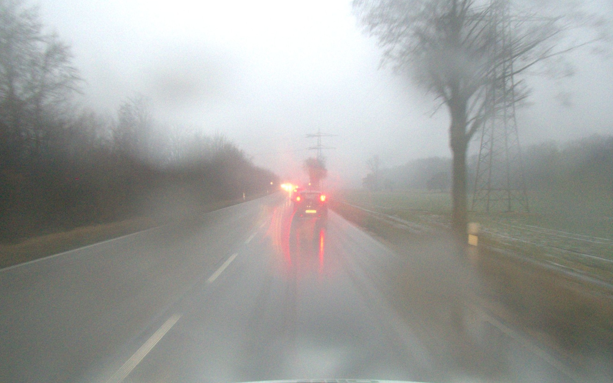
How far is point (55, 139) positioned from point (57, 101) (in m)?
8.30

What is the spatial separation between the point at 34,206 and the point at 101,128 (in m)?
9.88

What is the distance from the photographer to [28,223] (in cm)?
1987

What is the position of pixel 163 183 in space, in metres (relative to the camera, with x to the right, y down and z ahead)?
(-10.41, -0.56, 37.82)

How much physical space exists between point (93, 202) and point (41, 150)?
4252mm

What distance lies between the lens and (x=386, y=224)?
74.5 ft

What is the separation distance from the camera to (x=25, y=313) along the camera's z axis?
631 cm

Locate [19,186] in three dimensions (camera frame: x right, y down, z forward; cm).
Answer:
(-1069, -20, 1934)

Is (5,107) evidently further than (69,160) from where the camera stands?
No

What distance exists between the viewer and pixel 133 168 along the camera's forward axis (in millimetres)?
34939

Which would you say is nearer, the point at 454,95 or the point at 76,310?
the point at 76,310

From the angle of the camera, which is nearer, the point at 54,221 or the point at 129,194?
the point at 54,221

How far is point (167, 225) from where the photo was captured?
2081 cm

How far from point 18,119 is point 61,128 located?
7.64ft

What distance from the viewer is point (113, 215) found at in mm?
28168

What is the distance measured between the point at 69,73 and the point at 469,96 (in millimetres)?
22260

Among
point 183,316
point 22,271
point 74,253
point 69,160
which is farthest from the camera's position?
point 69,160

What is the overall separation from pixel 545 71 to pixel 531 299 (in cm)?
1279

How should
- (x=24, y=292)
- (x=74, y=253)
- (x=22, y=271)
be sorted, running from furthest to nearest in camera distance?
(x=74, y=253) → (x=22, y=271) → (x=24, y=292)

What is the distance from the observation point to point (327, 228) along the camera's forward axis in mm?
23594

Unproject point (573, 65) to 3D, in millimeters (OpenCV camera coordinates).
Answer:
(9199, -4133, 17680)

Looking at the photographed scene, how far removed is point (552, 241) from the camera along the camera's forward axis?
2951 centimetres

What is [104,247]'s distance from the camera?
45.5ft
